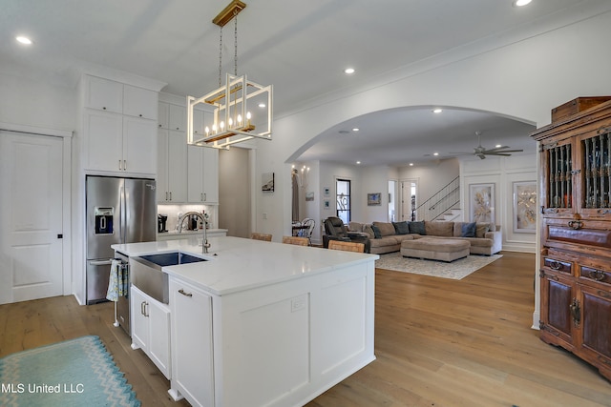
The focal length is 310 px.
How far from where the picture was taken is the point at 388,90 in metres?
4.20

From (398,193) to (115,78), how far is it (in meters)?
11.3

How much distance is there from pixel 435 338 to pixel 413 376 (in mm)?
810

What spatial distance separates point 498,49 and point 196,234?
486 cm

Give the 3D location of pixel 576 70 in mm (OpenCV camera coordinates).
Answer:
(2469, -1219, 2805)

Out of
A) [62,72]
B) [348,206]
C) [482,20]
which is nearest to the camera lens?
[482,20]

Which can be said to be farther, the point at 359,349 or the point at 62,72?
the point at 62,72

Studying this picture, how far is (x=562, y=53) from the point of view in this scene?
288 centimetres

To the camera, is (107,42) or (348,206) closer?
(107,42)

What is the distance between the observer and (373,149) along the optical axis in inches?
350

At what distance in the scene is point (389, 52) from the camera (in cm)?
358

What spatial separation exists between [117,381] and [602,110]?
3.99m

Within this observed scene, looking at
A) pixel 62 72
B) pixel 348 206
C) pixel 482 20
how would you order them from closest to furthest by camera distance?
pixel 482 20
pixel 62 72
pixel 348 206

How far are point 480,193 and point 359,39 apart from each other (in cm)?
830

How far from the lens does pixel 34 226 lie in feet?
14.0

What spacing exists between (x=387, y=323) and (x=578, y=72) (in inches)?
119

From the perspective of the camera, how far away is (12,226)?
411 centimetres

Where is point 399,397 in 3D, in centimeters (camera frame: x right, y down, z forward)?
(62, 129, 204)

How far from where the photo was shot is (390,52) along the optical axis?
3.58 m

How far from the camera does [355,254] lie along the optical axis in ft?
8.27

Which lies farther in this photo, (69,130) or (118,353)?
(69,130)

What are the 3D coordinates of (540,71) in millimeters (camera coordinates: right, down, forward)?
(2291, -1283, 2994)

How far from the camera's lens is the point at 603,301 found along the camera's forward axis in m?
2.22
